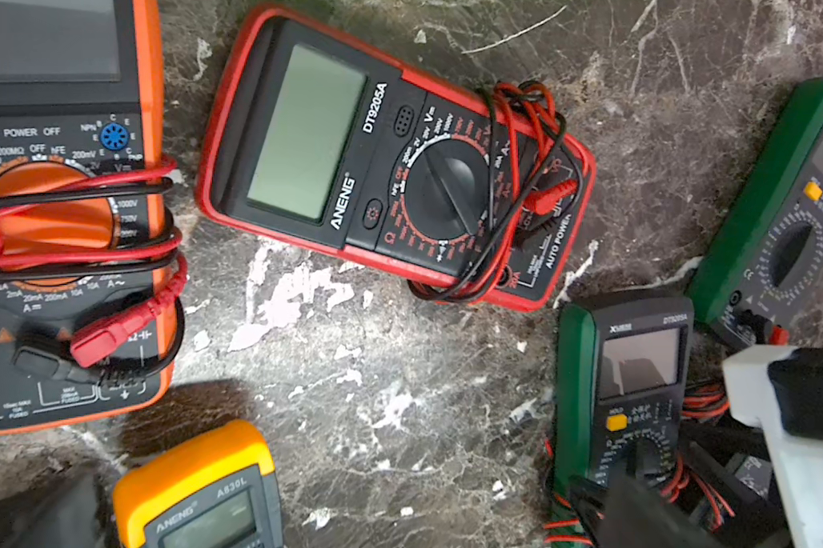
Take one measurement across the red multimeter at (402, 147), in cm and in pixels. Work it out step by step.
Real size ≈ 8.2 cm
Edge pixels: (367, 264), (425, 73)
Size in pixels = √((425 − 367)² + (264 − 73)²) = 200 px
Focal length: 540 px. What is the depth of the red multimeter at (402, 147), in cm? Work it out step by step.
Distance from the camera = focal length × real size ÷ size in pixels = 540 × 8.2 ÷ 200 = 22.1 cm
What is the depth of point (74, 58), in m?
0.177
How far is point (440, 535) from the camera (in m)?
0.334
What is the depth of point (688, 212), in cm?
34.8
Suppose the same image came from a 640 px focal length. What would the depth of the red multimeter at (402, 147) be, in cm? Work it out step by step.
Distance from the camera = focal length × real size ÷ size in pixels = 640 × 8.2 ÷ 200 = 26.2 cm
